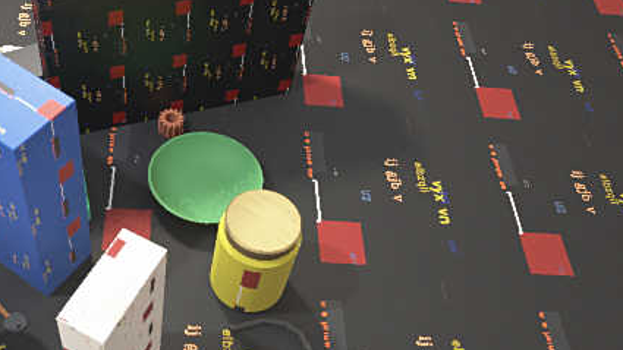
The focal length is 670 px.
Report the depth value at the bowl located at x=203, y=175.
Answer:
74.4 centimetres
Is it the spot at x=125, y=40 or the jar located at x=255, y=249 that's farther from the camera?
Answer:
The spot at x=125, y=40
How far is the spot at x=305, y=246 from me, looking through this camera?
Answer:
71.8 centimetres
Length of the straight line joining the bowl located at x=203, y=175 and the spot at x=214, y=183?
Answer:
1.8 centimetres
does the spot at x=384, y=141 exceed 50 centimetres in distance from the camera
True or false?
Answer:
True
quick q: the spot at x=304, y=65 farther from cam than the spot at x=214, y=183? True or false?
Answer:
True
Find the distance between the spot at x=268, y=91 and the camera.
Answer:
83.9 centimetres
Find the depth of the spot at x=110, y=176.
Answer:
72.0 centimetres
